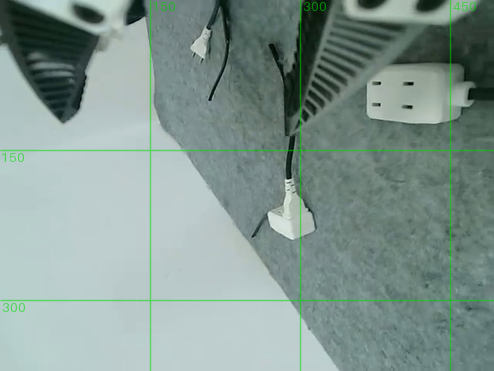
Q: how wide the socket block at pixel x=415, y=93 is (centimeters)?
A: 2.9
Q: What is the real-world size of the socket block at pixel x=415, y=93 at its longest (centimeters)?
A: 5.4
